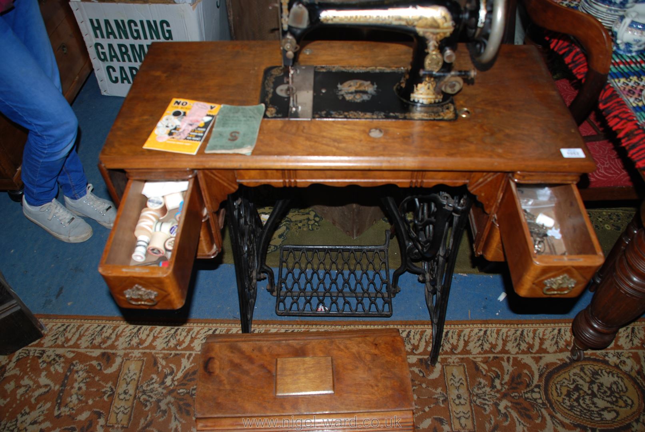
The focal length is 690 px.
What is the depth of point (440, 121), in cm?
131.9
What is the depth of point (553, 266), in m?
1.172
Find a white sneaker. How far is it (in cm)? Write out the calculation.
Pixel: (58, 221)
Endpoints: (22, 204), (90, 237)
Span in the image = √((90 − 22)² + (237 − 204)²) = 76 px
Real span ≈ 20.8 cm
Distance = focal length × real span ÷ span in the image = 690 × 20.8 ÷ 76 = 188.8 cm
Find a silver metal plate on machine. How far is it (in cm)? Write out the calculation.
Pixel: (301, 93)
Endpoints: (300, 119), (302, 66)
Span in the image = √((302 − 300)² + (119 − 66)²) = 53 px
Real span ≈ 10.5 cm
Distance = focal length × real span ÷ span in the image = 690 × 10.5 ÷ 53 = 136.7 cm
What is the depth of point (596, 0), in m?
1.640
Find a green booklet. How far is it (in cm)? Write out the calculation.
Pixel: (235, 129)
Endpoints: (204, 152), (264, 104)
Span in the image = √((264 − 204)² + (152 − 104)²) = 77 px
Real span ≈ 14.2 cm
Distance = focal length × real span ÷ span in the image = 690 × 14.2 ÷ 77 = 127.2 cm
